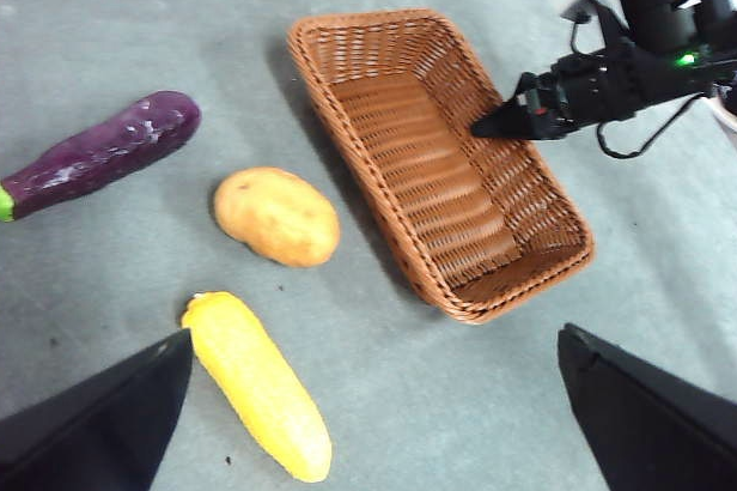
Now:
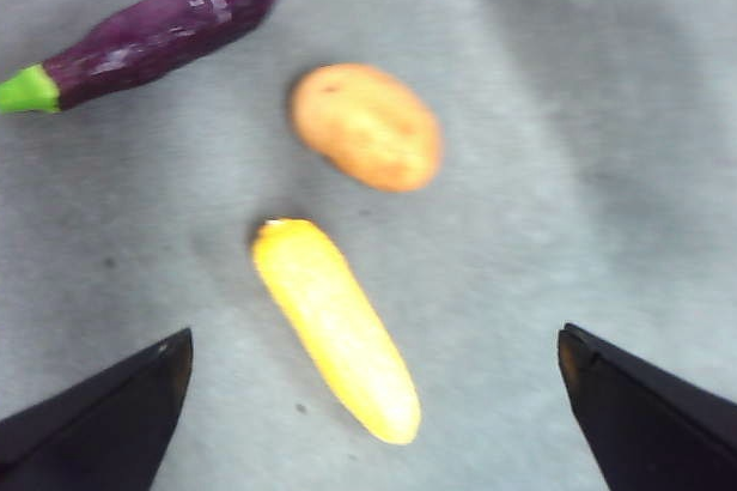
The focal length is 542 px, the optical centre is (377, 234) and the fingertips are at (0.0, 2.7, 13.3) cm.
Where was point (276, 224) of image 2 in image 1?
[201, 296]
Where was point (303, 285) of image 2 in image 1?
[224, 344]
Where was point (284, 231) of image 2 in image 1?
[207, 301]
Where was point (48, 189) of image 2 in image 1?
[0, 284]
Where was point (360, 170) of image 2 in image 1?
[273, 250]
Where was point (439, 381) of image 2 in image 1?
[353, 427]
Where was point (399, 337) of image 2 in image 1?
[314, 390]
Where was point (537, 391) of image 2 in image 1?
[442, 430]
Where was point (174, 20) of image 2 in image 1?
[112, 143]
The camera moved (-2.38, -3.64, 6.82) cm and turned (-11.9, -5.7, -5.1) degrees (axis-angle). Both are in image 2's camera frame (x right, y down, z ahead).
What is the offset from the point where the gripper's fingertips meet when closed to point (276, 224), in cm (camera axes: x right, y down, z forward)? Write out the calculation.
Match in image 1: (201, 296)
Lens distortion: small
With the camera's turn undone = (201, 296) rotated by (11.9, 5.7, 5.1) degrees = (259, 170)
Disparity in y = 170 - 224 = -54 px
Pixels from centre = 170 - 234 = -64 px
Depth = (focal length * move down - pixels from centre * move ahead) / disparity = (542 * (-3.64) - (-64) * 6.82) / (-54) = (-1972.88 - (-436.48)) / (-54) = -1536.4 / (-54) = 28.5 cm
Right of the camera = (x - centre x) * depth / focal length = (276 - 377) * 28.5 / 542 = -5.3 cm
Down from the camera = (y - centre y) * depth / focal length = (224 - 234) * 28.5 / 542 = -0.5 cm
From the fingertips = (right, down, depth) - fingertips = (-5.3, -0.5, 28.5) - (0.0, 2.7, 13.3) = (-5.3, -3.2, 15.2) cm
Would closing now pinch that exact spot? no
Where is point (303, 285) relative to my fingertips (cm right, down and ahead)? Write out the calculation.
Match in image 1: (224, 344)
Lens distortion: small
With the camera's turn undone = (224, 344) rotated by (11.9, 5.7, 5.1) degrees = (279, 218)
Disparity in y = 218 - 285 = -67 px
Pixels from centre = 218 - 234 = -16 px
Depth = (focal length * move down - pixels from centre * move ahead) / disparity = (542 * (-3.64) - (-16) * 6.82) / (-67) = (-1972.88 - (-109.12)) / (-67) = -1863.76 / (-67) = 27.8 cm
Right of the camera = (x - centre x) * depth / focal length = (303 - 377) * 27.8 / 542 = -3.8 cm
Down from the camera = (y - centre y) * depth / focal length = (285 - 234) * 27.8 / 542 = 2.6 cm
From the fingertips = (right, down, depth) - fingertips = (-3.8, 2.6, 27.8) - (0.0, 2.7, 13.3) = (-3.8, -0.1, 14.5) cm
Would closing now pinch that exact spot? no
